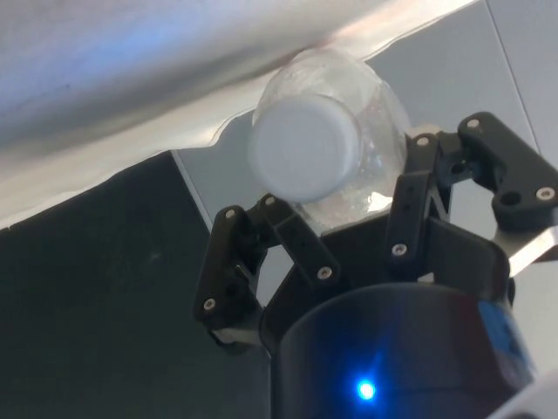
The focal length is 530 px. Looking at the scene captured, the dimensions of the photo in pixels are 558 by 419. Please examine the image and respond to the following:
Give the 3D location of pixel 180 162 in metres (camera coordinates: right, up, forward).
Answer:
(-0.257, 0.143, 1.356)

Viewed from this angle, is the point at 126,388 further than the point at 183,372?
No

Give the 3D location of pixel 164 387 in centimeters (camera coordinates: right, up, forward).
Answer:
(-23.6, -34.1, 108.3)

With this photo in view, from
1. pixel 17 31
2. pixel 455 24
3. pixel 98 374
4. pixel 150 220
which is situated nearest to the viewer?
pixel 17 31

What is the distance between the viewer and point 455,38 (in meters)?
1.06

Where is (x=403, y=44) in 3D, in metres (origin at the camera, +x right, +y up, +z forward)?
(0.252, 0.357, 1.096)

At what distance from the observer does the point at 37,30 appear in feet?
0.23

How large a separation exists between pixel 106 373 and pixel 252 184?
0.57m

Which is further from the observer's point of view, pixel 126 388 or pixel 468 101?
pixel 468 101

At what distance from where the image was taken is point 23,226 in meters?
0.89

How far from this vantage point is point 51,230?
94.8cm

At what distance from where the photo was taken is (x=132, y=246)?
3.677 feet

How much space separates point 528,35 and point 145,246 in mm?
883

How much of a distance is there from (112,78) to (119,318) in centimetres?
99.7

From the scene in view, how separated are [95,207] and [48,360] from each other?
0.30m

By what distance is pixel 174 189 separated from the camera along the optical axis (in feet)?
4.27

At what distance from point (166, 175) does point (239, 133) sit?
20.3 centimetres

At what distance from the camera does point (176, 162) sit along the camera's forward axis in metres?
1.35

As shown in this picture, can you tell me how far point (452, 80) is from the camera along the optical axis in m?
1.10

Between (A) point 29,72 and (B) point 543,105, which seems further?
(B) point 543,105

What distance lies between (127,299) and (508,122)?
850 millimetres

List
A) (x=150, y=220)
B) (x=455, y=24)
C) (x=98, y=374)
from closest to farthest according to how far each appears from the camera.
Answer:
1. (x=98, y=374)
2. (x=455, y=24)
3. (x=150, y=220)

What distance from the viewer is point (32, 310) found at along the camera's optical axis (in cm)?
88.5
